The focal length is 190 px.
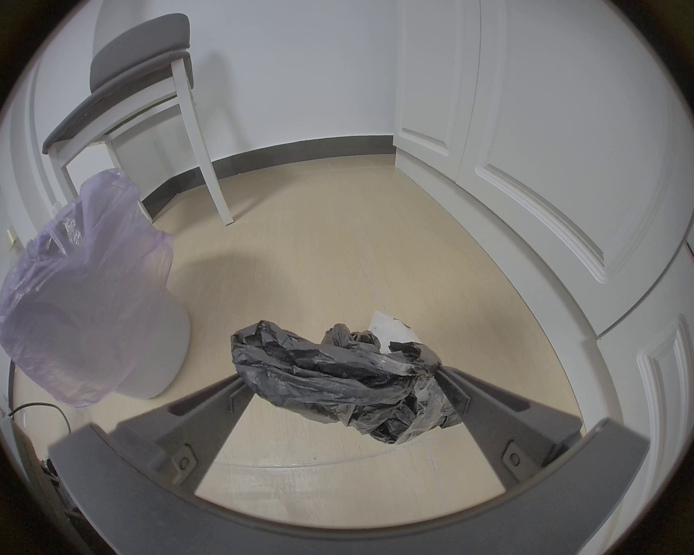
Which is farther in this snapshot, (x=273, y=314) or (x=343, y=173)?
(x=343, y=173)

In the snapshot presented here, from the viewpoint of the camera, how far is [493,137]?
8.92 inches

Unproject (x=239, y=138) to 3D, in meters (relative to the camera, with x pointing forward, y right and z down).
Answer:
(0.633, -0.473, -0.615)

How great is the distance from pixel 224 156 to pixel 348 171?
0.587 m

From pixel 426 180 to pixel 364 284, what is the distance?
418 millimetres

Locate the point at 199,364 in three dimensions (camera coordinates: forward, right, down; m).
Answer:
(0.210, -0.211, 0.123)

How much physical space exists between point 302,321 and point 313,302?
0.034 metres

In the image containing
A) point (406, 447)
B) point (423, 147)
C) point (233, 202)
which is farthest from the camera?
point (233, 202)

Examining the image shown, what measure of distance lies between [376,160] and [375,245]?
598 millimetres

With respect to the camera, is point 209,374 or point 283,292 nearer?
point 209,374

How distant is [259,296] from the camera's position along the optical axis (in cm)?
28.6

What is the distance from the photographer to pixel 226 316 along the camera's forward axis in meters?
0.263

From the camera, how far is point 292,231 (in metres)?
0.398

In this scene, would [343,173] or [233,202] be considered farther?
[343,173]

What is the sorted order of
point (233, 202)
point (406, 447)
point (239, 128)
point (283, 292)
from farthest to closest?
point (239, 128)
point (233, 202)
point (283, 292)
point (406, 447)

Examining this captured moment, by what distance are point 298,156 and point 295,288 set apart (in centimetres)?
75.1

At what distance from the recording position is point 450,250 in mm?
344

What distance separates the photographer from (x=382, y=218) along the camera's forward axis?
423 millimetres

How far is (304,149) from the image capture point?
29.13 inches

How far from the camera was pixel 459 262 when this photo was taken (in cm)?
32.2

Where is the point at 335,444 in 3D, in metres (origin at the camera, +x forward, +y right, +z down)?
(0.157, -0.012, 0.174)

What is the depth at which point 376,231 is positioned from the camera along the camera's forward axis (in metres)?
0.389

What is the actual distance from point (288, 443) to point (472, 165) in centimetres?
53.3
